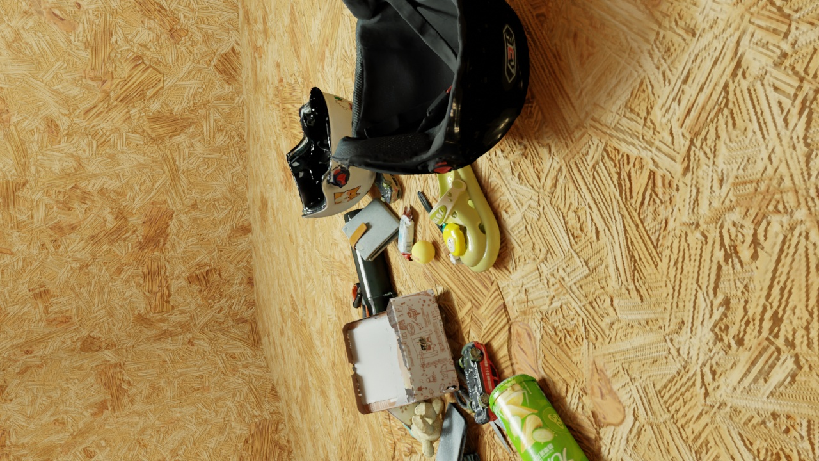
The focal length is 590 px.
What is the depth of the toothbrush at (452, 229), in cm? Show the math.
Edge pixels: (420, 191), (457, 263)
True span across the view ≈ 13.6 cm
Span in pixels = √((457 − 420)² + (263 − 191)²) = 81 px
Distance = focal length × true span / span in pixels = 590 × 13.6 / 81 = 99.1 cm
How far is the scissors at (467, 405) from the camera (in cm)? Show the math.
Edge pixels: (474, 363), (511, 453)
True span across the view ≈ 15.5 cm
Span in pixels = √((511 − 474)² + (453 − 363)²) = 97 px
Distance = focal length × true span / span in pixels = 590 × 15.5 / 97 = 94.3 cm
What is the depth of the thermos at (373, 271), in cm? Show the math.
Edge pixels: (361, 209), (373, 314)
True span across the view ≈ 22.5 cm
Span in pixels = √((373 − 361)² + (314 − 209)²) = 106 px
Distance = focal length × true span / span in pixels = 590 × 22.5 / 106 = 125.2 cm
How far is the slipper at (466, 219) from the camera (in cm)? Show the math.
Edge pixels: (441, 173), (487, 269)
True span across the view ≈ 15.3 cm
Span in pixels = √((487 − 441)² + (269 − 173)²) = 106 px
Distance = focal length × true span / span in pixels = 590 × 15.3 / 106 = 85.2 cm
